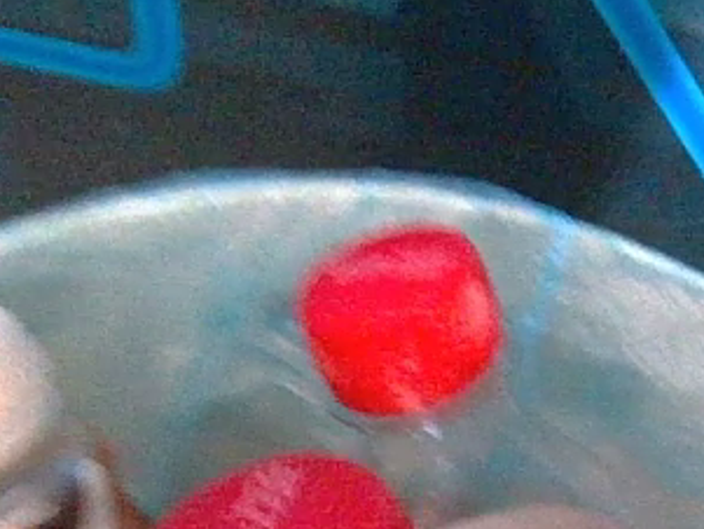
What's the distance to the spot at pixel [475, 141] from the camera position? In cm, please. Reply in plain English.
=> Looks like 40.3 centimeters.
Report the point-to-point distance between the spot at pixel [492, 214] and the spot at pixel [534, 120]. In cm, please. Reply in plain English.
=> Around 21.9 centimeters, point to point.
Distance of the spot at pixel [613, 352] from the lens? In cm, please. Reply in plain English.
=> 18.5 centimeters.
